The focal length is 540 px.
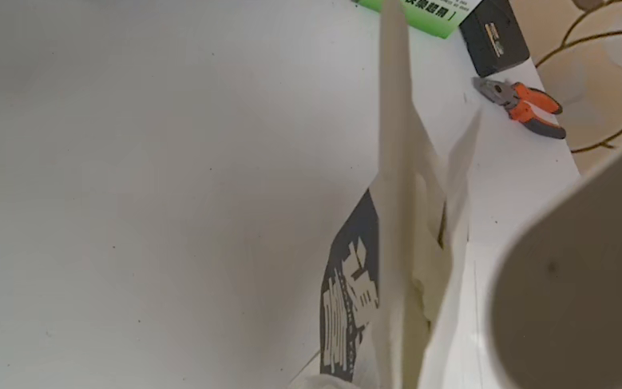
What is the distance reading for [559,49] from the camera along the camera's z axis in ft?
2.382

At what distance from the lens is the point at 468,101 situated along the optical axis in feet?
1.929

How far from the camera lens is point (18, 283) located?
331 mm

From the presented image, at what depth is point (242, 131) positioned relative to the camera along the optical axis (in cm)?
43.0

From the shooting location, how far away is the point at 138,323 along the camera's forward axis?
35.5 centimetres

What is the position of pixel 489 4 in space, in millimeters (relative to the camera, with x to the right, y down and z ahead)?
(216, -211, 616)

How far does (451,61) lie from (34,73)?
402 millimetres

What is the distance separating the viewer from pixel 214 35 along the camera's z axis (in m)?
0.440

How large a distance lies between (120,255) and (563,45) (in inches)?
25.31

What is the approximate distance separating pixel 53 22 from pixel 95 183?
0.337ft

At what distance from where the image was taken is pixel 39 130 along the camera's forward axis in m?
0.358

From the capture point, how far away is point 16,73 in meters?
0.361

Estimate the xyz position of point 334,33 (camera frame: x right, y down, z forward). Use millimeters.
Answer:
(26, -141, 509)

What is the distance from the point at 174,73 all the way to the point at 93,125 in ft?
0.229

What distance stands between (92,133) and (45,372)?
0.457ft

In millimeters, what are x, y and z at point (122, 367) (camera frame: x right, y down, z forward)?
(-110, 98, 344)

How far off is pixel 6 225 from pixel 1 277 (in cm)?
2.8

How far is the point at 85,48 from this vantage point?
386mm
